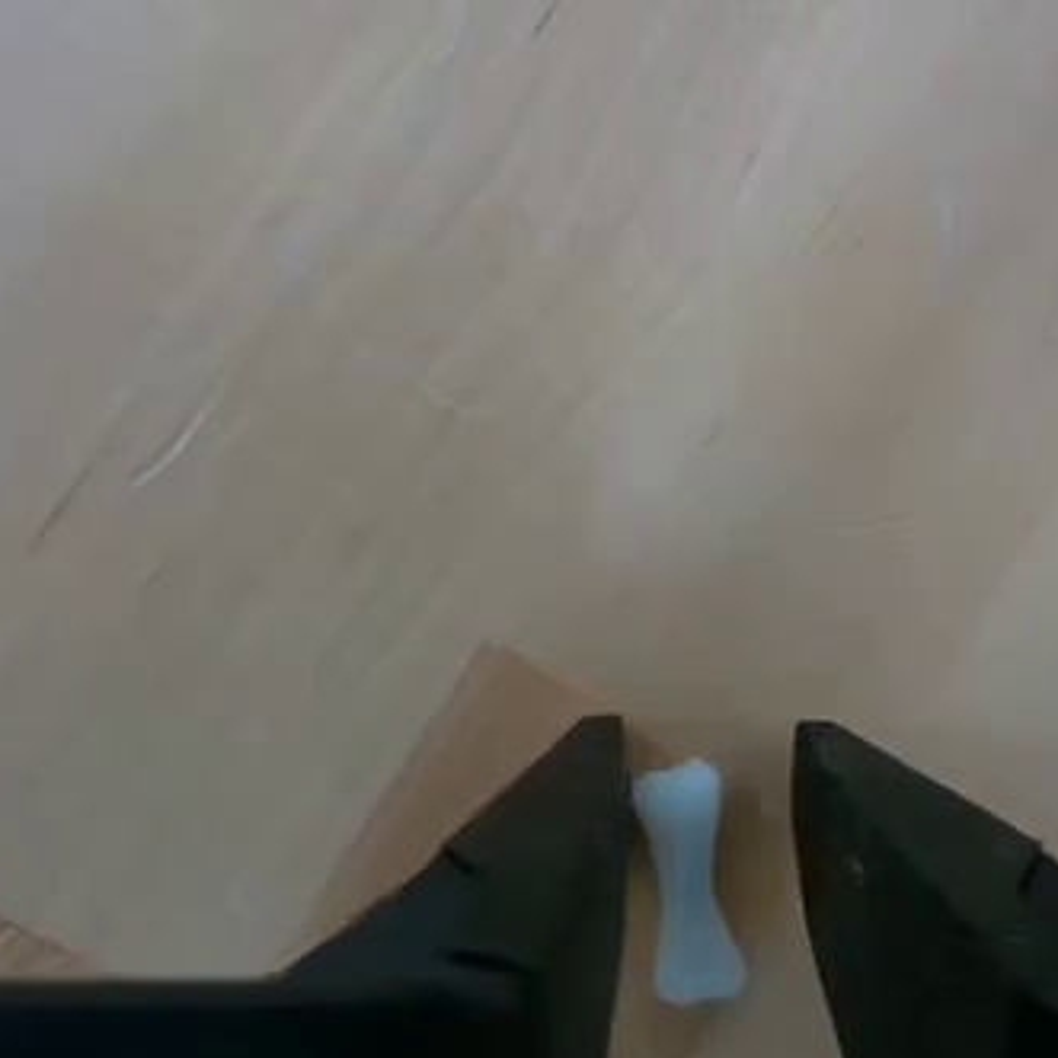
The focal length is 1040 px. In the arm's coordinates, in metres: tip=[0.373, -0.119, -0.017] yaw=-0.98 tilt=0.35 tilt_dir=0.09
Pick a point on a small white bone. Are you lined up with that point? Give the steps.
Small white bone: at (682, 886)
Spot straight below the gripper: (712, 765)
Offset right in the image ≈ -0.005 m
Offset up in the image ≈ -0.010 m
Image right, in the arm's axes = (cos(yaw), sin(yaw)) = (cos(-0.98), sin(-0.98)) = (0.557, -0.830)
Image up, in the arm's axes = (-sin(yaw), cos(yaw)) = (0.830, 0.557)
Move = offset right × image right + offset up × image up = -0.005 × (0.557, -0.830) + (-0.010) × (0.830, 0.557) = (-0.011, -0.001) m
New position = tip + move = (0.373, -0.119) + (-0.011, -0.001) = (0.362, -0.120) m
Length of the move = √((-0.011)² + (-0.001)²) = 0.011 m
Lined up (within 0.02 m)? 0.011 < 0.02, so yes
